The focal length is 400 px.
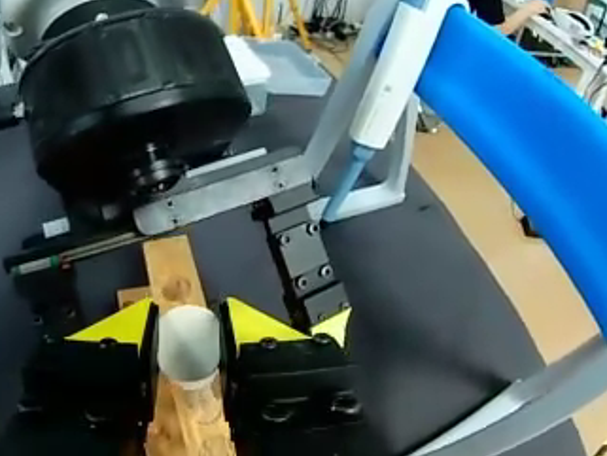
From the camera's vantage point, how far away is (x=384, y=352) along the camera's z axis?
361 millimetres

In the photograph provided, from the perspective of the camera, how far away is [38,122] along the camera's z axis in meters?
0.083

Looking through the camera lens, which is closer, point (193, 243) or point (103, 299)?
point (103, 299)

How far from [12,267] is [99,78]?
0.093 metres

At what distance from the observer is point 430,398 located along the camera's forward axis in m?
0.339

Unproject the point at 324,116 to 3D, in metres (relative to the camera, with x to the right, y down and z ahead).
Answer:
(0.020, -0.095, 0.339)

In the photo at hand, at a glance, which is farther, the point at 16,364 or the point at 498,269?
the point at 498,269

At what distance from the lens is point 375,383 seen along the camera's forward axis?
342mm

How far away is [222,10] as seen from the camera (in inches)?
76.70

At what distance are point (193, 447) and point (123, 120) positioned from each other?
0.203 m

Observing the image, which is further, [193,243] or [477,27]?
[193,243]

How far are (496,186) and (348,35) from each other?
4.753 feet

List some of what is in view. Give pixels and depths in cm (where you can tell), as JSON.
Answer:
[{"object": "pipette", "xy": [386, 86], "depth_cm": 24.8}, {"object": "blue stand", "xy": [545, 154]}]

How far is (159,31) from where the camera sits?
0.086m

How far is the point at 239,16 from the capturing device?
1.645 metres

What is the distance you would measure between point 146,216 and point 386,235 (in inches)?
13.55

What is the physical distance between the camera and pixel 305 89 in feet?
1.841

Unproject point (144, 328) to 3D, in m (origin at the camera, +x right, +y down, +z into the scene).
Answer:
(-0.042, 0.029, 0.101)
